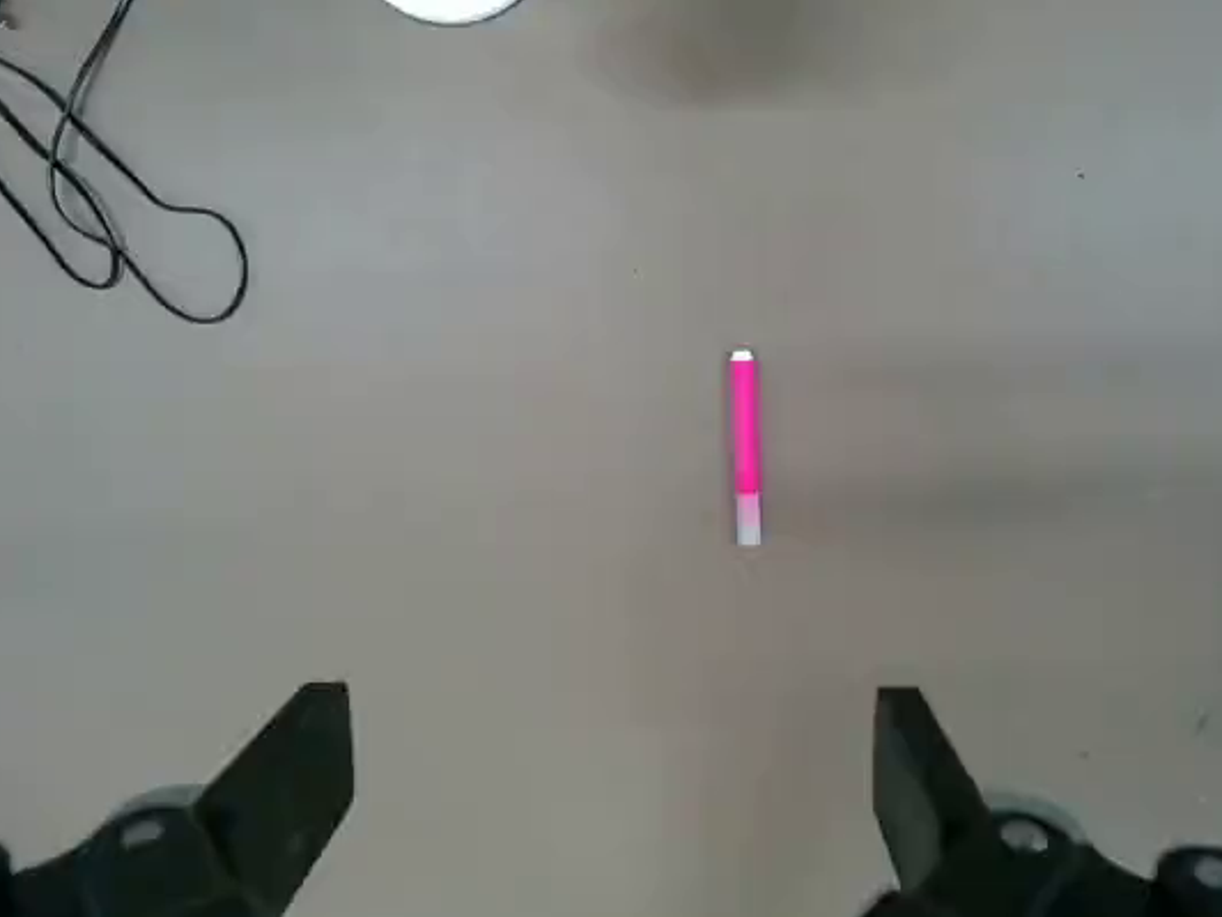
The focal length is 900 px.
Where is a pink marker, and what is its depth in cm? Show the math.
Pixel: (740, 368)
Edges: (743, 350), (749, 545)
Size in the image = √((749 − 743)² + (545 − 350)²) = 195 px
Physical size ≈ 13.4 cm
Distance = focal length × physical size / size in the image = 900 × 13.4 / 195 = 61.8 cm
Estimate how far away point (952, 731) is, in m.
0.64
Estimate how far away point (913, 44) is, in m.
0.57
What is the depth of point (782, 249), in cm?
59.4
